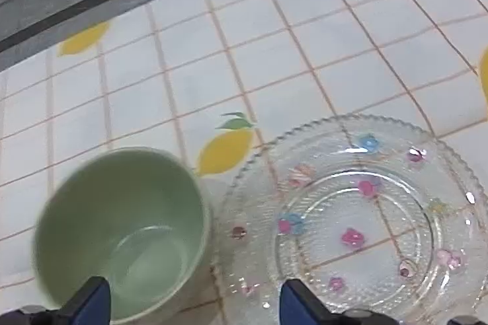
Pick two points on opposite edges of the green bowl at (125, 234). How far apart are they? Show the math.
Real size ≈ 9.8 cm
Opposite edges: (42, 292), (197, 184)
Size in the image = √((197 - 42)² + (292 - 184)²) = 189 px
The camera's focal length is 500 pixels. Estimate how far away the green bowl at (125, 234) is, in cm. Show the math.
Distance = focal length · real size / size in the image = 500 · 9.8 / 189 = 25.9 cm
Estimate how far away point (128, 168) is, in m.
0.271
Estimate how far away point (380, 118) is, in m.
0.286
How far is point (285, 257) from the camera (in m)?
0.267
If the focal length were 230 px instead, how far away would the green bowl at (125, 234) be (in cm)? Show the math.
Distance = focal length · real size / size in the image = 230 · 9.8 / 189 = 11.9 cm
